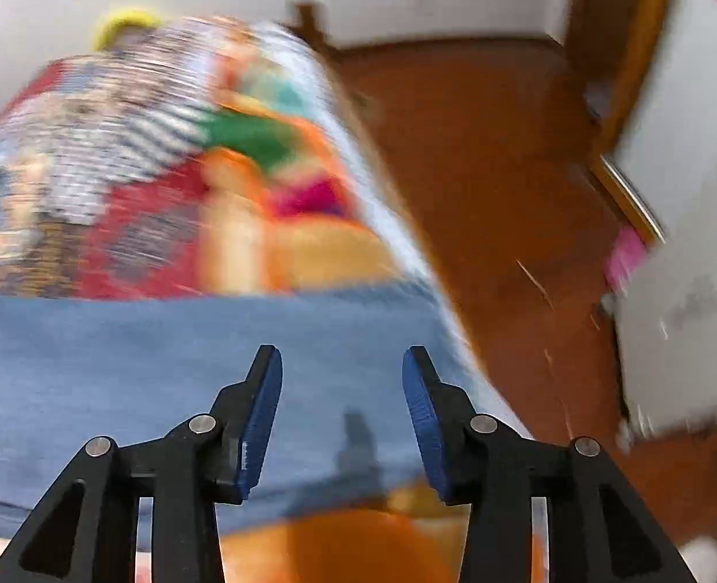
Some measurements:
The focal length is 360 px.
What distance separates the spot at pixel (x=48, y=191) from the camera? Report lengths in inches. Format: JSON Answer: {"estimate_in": 12.2}
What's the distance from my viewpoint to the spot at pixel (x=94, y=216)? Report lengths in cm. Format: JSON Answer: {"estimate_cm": 33.1}
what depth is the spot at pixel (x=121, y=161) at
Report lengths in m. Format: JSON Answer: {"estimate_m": 0.346}
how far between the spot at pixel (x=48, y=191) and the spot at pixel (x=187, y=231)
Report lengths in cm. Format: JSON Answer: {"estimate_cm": 24.4}
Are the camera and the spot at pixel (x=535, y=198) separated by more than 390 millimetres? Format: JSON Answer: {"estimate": true}
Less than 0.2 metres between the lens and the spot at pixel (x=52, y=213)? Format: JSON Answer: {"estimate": false}
